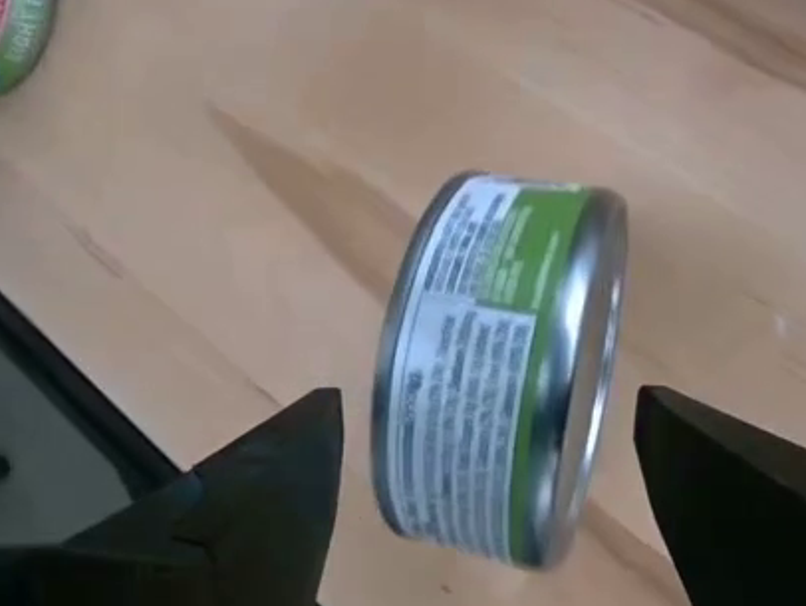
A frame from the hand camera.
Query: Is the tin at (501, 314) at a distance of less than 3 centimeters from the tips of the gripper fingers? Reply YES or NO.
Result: YES.
